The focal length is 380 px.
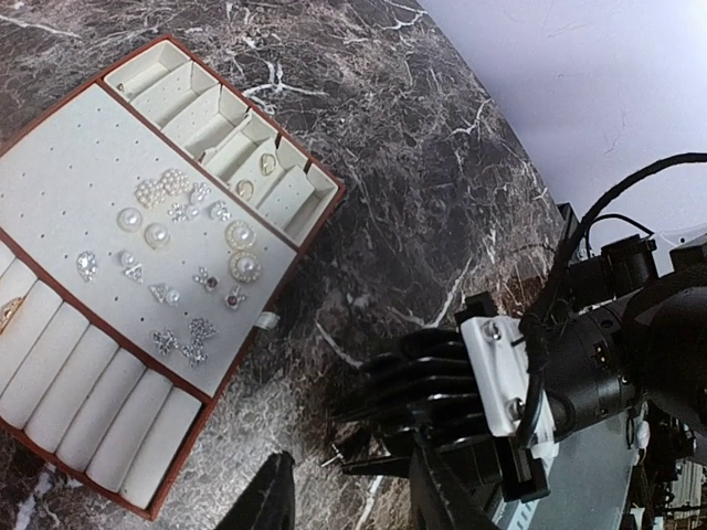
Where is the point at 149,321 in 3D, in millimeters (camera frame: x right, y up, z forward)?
(-82, -23, 145)

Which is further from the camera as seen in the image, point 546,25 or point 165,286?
point 546,25

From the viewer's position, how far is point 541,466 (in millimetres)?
131

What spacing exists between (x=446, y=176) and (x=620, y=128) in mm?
399

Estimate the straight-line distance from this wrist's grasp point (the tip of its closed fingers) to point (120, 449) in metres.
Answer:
0.10

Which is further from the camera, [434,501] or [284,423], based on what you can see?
[284,423]

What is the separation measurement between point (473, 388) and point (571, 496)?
431 mm

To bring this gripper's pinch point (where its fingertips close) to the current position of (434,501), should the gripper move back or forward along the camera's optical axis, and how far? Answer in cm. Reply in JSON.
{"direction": "back", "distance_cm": 2.7}

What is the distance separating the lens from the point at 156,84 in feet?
0.58

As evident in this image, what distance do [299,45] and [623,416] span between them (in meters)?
0.77

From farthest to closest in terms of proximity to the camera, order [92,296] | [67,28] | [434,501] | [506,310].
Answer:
[506,310] > [67,28] > [92,296] > [434,501]

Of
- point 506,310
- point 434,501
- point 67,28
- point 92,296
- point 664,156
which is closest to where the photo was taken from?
point 434,501

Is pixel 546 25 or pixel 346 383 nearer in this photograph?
pixel 346 383

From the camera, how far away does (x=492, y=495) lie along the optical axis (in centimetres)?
26.8

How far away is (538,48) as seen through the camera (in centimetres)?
48.7

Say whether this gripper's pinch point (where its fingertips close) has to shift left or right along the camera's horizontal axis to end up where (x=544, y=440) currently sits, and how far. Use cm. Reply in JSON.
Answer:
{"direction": "right", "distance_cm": 6.1}

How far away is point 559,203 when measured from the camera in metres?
0.62

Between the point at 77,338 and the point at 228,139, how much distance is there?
125 millimetres

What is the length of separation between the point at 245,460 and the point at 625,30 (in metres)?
0.70

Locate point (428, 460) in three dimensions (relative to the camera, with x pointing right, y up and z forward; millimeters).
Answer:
(20, -46, 81)

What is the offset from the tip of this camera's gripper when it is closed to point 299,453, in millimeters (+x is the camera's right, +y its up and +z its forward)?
(-27, -48, 98)

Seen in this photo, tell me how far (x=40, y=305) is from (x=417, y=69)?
43.1 centimetres

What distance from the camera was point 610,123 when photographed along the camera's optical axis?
48.7cm

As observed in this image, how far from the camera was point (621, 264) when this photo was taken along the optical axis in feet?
1.23

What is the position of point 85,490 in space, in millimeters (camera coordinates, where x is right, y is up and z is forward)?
(-115, -100, 121)

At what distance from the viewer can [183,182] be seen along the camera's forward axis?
16.9 centimetres

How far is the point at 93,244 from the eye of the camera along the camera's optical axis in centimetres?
13.8
